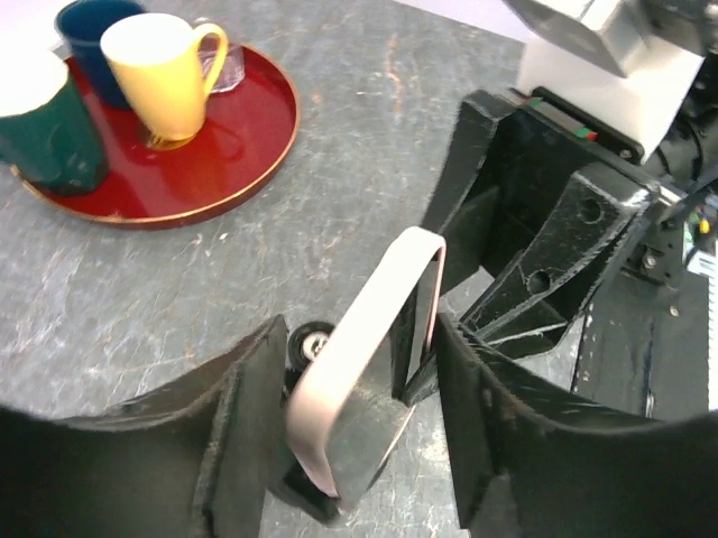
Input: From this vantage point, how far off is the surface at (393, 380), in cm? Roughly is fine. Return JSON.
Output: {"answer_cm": 18}
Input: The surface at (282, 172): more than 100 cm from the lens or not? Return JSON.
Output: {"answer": false}
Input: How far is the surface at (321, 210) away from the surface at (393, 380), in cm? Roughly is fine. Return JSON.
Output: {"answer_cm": 30}
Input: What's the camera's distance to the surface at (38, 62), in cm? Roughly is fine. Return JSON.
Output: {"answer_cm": 37}
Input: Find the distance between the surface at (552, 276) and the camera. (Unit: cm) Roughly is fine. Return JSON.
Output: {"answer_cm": 16}
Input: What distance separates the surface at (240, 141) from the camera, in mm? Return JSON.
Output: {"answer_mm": 495}
